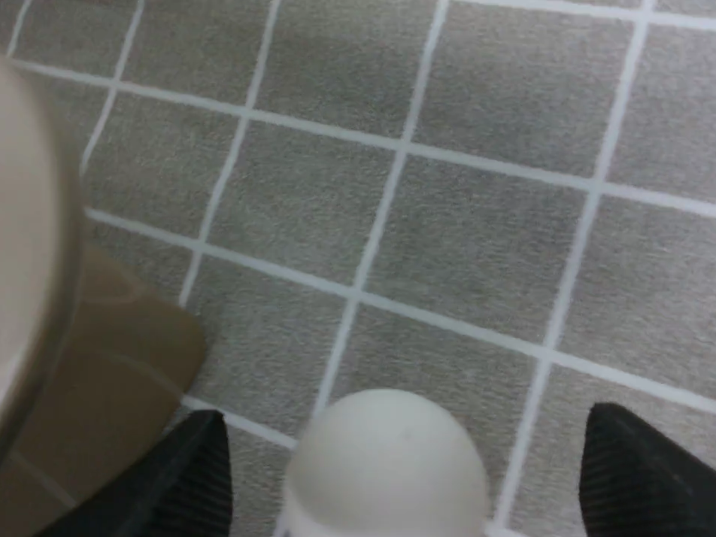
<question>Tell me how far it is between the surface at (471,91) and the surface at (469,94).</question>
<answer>0.1 centimeters</answer>
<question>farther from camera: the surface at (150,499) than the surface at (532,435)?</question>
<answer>No</answer>
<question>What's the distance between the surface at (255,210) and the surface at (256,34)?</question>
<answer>5.4 centimeters</answer>
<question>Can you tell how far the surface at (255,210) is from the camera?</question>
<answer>18.4 centimeters</answer>
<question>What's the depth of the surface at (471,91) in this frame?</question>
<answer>16.5 centimeters</answer>
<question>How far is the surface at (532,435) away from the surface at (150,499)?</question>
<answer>8.7 centimeters</answer>
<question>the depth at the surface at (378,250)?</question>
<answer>16.7 centimeters</answer>
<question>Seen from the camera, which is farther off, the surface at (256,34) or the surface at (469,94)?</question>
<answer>The surface at (256,34)</answer>
